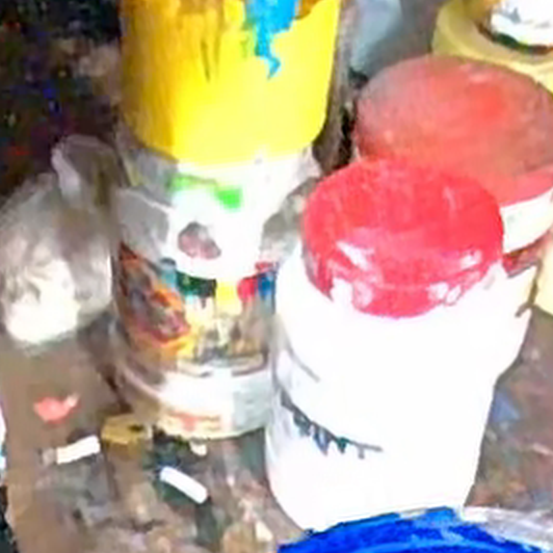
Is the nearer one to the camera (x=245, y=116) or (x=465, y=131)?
(x=245, y=116)

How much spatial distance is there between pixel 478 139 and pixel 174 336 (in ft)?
0.544

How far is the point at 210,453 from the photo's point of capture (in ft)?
2.164

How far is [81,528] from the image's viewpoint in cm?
61.5

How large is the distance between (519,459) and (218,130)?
239 mm

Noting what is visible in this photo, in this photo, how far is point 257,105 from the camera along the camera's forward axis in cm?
54.2

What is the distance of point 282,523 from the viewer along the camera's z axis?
2.063 feet

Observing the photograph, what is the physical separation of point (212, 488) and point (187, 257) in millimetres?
125

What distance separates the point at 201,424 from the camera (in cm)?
65.3

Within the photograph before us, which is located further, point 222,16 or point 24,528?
point 24,528

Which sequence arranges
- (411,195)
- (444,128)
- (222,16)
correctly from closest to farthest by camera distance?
1. (222,16)
2. (411,195)
3. (444,128)

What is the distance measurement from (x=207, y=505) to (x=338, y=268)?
16.5cm

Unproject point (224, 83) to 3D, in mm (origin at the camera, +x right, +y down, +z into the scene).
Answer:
(-21, -76, 532)

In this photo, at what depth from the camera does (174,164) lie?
56.4cm

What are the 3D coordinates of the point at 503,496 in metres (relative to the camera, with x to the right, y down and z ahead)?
(0.110, 0.107, 0.657)

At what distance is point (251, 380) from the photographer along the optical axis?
0.630 metres

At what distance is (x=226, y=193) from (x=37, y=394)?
0.172 m

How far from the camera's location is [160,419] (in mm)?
660

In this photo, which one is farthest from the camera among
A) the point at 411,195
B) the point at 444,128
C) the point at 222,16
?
the point at 444,128

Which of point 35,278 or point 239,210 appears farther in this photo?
point 35,278

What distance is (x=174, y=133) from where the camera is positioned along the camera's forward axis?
553mm

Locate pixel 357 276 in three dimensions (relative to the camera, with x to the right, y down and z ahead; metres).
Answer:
(0.031, 0.000, 0.521)

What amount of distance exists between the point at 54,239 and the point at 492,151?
0.735ft
